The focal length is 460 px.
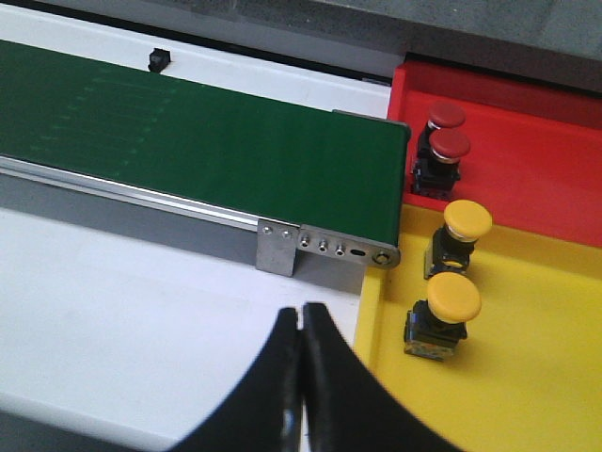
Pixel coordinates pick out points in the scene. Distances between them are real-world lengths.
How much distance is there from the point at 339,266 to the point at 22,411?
26.4cm

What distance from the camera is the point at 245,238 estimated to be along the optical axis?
432mm

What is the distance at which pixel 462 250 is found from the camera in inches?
14.99

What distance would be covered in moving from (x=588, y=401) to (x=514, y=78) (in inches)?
15.14

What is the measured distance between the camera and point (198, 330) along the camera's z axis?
14.54 inches

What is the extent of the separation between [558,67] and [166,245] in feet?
1.56

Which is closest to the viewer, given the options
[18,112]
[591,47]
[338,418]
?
[338,418]

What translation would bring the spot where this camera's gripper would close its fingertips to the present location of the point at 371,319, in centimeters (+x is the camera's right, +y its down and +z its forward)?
(5.3, 4.8, 23.9)

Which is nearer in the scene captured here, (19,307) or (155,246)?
(19,307)

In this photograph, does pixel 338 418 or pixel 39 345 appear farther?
pixel 39 345

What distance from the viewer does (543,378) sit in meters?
0.37

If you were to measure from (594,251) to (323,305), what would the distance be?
405mm

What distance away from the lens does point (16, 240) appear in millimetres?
410

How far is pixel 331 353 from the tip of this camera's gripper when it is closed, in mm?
30

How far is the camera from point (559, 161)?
0.54 m

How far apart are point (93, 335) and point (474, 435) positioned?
292mm

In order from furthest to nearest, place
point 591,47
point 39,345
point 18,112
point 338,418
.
point 591,47 → point 18,112 → point 39,345 → point 338,418

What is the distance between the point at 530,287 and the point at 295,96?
0.34 m

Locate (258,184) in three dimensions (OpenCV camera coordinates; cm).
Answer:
(-3.3, -2.6, 38.2)

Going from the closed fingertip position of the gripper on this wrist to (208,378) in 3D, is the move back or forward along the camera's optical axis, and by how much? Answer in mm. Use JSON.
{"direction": "forward", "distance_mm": 230}

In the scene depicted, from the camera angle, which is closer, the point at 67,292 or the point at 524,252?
the point at 67,292

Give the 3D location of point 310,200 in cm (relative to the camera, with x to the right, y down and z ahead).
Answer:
(1.0, -1.2, 37.6)

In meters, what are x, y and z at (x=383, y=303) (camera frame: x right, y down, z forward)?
(0.073, 0.076, 0.396)

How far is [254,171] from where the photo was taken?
39.1cm

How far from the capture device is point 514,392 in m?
0.36

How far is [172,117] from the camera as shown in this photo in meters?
0.43

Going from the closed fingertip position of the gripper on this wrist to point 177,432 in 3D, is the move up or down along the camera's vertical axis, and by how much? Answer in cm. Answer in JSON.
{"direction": "down", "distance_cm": 11.7}
